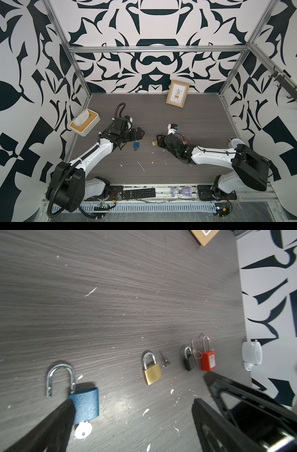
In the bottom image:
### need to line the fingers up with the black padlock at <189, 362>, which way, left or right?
Right.

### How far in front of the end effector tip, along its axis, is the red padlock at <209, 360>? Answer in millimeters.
198 millimeters.

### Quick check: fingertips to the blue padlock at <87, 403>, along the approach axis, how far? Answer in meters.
0.047 meters.

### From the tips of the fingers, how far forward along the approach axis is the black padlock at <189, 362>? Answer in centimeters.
17.1 centimeters.

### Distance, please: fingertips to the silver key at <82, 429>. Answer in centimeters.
11.4 centimeters.

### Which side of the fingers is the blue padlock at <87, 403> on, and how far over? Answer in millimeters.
58 millimeters left.

